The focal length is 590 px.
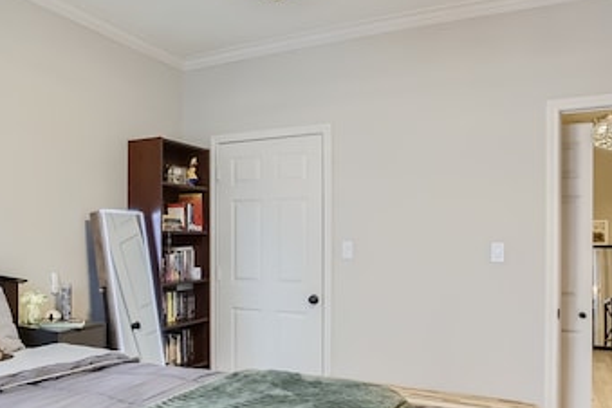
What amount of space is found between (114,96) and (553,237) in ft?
9.19

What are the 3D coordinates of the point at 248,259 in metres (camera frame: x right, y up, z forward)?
(-0.43, -0.40, 4.25)

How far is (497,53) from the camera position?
3707 millimetres

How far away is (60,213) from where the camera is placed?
333 cm

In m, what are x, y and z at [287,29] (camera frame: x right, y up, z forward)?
(-0.14, 1.14, 3.98)

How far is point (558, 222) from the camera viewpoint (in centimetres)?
353

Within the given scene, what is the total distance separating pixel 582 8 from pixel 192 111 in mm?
2567

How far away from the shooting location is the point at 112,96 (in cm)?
381

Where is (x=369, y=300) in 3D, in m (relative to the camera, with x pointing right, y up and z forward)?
(0.39, -0.63, 3.86)

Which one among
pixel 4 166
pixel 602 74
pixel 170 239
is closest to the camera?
pixel 4 166

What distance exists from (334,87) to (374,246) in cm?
109

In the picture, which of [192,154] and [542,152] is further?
[192,154]

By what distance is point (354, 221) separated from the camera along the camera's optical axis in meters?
3.94

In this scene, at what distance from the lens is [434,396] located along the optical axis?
347 cm

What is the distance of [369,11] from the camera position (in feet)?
12.3

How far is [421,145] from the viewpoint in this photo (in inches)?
151

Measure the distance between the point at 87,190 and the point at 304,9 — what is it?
1.73 metres

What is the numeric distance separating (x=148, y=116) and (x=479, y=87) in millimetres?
2177

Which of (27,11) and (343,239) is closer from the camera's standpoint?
(27,11)

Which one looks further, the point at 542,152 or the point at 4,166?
the point at 542,152

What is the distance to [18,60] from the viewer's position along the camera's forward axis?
121 inches

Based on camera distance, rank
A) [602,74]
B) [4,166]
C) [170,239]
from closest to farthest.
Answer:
1. [4,166]
2. [602,74]
3. [170,239]

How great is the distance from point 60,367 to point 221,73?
282 centimetres
